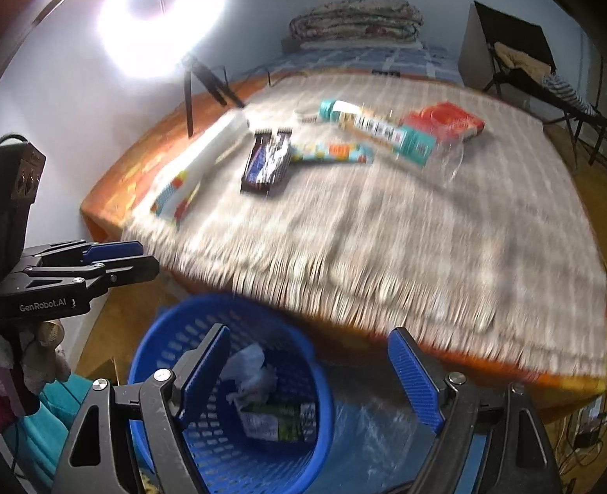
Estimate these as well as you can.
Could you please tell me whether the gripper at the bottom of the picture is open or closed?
It is open.
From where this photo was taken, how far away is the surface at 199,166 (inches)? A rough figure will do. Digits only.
11
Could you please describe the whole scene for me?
A table covered with a woven, fringed cloth holds several packages and wrappers, with a bright lamp on a tripod at its far left. A blue plastic basket with some items inside sits below the table's near edge, and black gripper parts reach in from the left and the bottom. In the background there are a bed with folded bedding and a dark folding chair.
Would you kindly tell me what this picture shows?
It shows a gripper's view of a cloth-covered table with wrappers and packages on it and a blue basket below.
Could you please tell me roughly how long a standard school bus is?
About 11 to 12 metres
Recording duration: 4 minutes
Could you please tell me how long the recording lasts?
4 minutes
